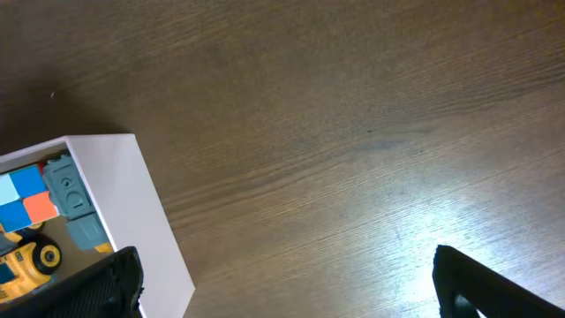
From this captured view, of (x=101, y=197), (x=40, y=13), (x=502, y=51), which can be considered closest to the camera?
(x=101, y=197)

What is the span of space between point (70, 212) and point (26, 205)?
0.051 metres

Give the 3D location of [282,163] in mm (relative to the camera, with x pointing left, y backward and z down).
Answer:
(-3, -313, 6)

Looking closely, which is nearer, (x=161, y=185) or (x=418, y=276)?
(x=161, y=185)

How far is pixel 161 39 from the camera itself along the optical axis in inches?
11.55

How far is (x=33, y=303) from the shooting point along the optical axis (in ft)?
0.200

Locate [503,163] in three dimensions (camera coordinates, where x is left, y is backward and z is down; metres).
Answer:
(-0.258, -0.327, 0.007)

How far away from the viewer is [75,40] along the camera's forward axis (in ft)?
0.947

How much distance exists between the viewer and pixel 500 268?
340 mm

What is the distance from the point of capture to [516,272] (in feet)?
1.122

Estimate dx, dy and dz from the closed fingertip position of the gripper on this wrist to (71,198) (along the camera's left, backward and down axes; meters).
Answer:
(0.171, -0.139, -0.002)

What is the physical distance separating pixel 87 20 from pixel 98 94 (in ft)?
0.244

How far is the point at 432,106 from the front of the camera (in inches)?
12.44

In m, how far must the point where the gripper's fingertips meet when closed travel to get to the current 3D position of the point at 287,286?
0.258

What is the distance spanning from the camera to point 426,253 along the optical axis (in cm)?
33.3

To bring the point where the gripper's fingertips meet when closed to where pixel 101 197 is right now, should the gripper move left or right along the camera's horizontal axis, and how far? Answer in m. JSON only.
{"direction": "left", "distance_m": 0.132}

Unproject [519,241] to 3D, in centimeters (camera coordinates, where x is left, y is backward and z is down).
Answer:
(-28.6, -33.8, 10.0)

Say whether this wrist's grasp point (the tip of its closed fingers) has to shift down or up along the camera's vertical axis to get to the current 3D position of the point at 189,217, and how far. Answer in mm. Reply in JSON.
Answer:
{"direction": "down", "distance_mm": 31}

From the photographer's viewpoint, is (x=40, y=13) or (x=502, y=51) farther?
(x=502, y=51)

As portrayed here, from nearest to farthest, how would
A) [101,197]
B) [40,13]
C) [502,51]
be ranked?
1. [101,197]
2. [40,13]
3. [502,51]

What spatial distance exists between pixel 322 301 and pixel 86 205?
0.264 metres

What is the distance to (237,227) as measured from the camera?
1.040 ft

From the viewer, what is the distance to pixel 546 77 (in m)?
0.320

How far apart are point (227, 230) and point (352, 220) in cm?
14.1

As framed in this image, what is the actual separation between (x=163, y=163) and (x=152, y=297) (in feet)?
0.441

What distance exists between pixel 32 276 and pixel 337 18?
397 millimetres

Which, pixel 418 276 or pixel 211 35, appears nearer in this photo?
pixel 211 35
